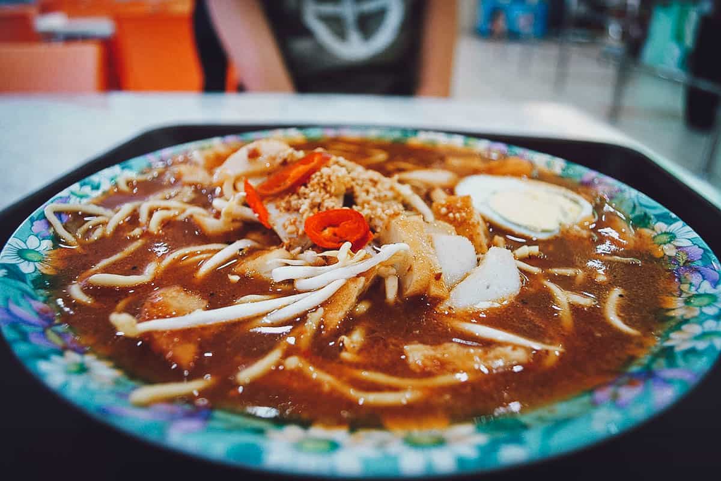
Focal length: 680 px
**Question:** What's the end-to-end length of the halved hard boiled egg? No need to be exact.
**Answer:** 2 inches

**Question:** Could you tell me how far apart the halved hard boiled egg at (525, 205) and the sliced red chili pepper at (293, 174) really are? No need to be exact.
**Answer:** 4 inches

